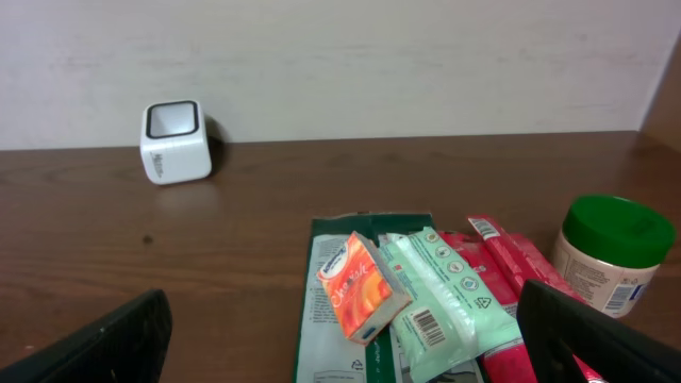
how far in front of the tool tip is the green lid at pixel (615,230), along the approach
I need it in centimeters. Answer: Approx. 15cm.
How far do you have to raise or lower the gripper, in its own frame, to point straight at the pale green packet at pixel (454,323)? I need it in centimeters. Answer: Down 11cm.
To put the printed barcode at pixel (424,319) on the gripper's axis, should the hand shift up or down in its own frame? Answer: Down.
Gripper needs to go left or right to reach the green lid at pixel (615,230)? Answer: Right.
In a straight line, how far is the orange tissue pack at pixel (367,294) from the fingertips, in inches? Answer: Approx. 6in.
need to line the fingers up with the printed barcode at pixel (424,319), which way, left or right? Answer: Right.
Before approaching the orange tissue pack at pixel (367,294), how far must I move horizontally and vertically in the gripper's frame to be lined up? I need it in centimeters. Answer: Right 2cm; down 10cm.
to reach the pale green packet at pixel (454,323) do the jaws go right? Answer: Yes.
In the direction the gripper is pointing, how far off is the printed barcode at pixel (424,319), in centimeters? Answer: Approx. 11cm.
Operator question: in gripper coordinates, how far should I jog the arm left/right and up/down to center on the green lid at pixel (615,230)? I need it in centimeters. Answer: Right 21cm; down 6cm.
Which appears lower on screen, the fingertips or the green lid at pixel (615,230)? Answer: The fingertips.
